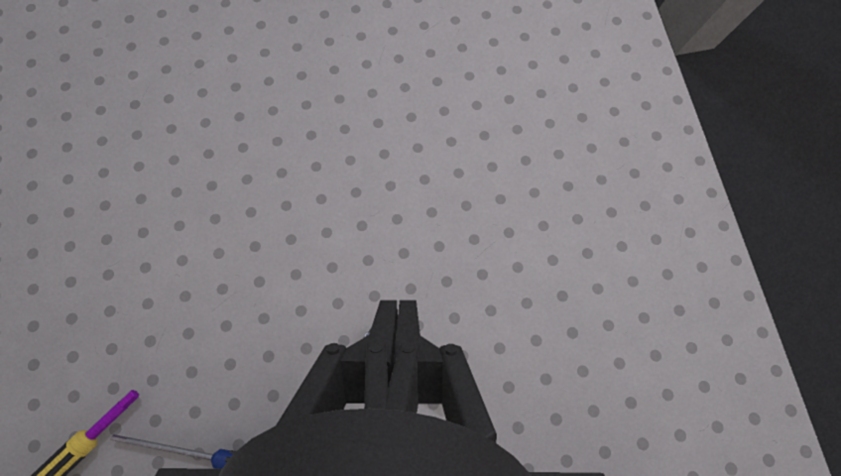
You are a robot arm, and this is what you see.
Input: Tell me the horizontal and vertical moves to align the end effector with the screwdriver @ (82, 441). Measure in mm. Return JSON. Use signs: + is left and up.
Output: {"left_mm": 201, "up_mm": -120}
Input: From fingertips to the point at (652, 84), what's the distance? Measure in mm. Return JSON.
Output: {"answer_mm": 291}
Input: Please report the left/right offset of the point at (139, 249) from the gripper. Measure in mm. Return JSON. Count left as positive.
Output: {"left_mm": 193}
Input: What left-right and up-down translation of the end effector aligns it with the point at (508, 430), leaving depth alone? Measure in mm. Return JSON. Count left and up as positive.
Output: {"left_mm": -66, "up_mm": -127}
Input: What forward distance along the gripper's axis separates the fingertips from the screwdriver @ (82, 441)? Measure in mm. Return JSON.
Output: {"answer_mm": 28}
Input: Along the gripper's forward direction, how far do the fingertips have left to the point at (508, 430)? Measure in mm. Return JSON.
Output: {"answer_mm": 47}
